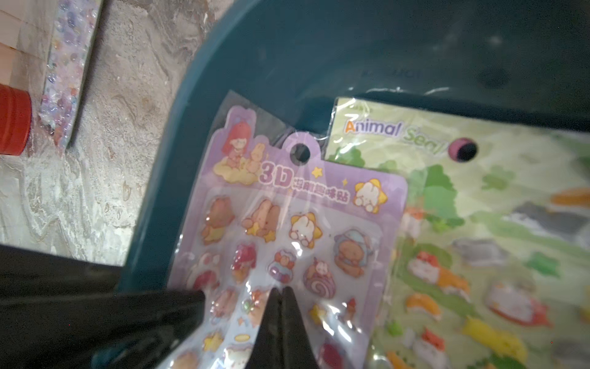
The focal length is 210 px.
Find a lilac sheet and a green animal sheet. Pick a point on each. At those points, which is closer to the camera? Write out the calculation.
Lilac sheet: pixel (303, 216), depth ~ 10.3 cm
Green animal sheet: pixel (478, 239), depth ~ 7.4 cm
Depths: 7.4 < 10.3
Closer: green animal sheet
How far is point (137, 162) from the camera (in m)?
0.178
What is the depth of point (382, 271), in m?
0.087
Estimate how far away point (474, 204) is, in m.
0.075
